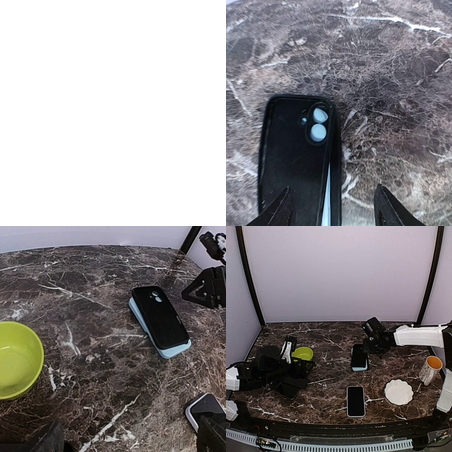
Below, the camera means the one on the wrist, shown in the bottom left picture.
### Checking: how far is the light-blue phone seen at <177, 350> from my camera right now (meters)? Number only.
0.344

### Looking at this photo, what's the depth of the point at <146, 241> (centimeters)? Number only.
67.3

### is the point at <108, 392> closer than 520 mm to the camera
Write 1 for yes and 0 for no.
1

